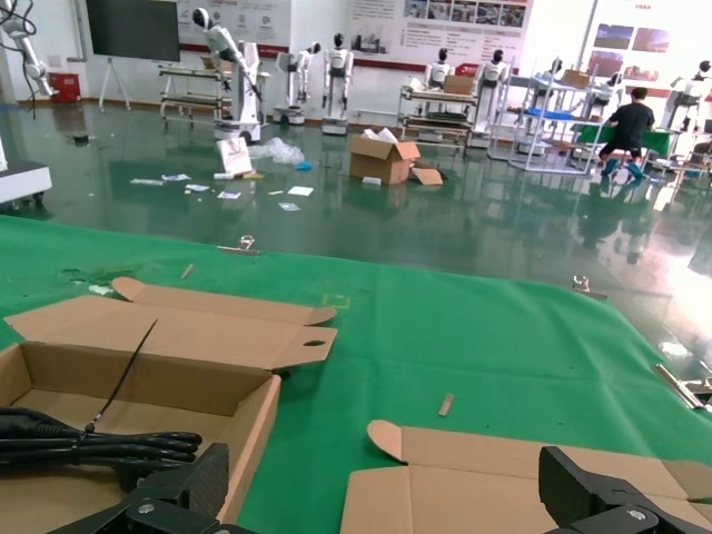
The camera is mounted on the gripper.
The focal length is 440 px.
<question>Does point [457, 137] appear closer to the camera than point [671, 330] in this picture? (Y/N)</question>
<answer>N</answer>
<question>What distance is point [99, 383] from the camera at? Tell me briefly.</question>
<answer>About 40 cm from the camera.</answer>
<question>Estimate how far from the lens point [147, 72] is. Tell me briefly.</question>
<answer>Estimated at 534 cm.</answer>
